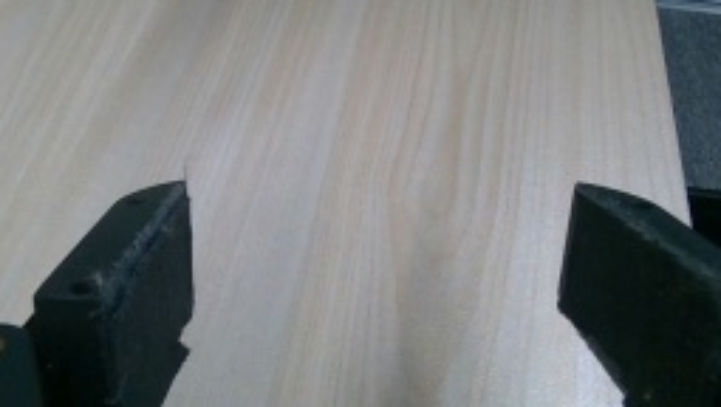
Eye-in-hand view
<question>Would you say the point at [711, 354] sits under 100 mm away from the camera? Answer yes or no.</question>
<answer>yes</answer>
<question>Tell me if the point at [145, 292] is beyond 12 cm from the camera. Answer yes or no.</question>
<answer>no</answer>
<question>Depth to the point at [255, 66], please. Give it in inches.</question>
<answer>about 8.4 in</answer>
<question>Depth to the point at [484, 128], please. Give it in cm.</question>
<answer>about 20.0 cm</answer>
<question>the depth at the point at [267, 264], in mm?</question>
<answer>about 171 mm</answer>
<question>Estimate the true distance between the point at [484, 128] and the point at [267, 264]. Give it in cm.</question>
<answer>about 8.3 cm</answer>
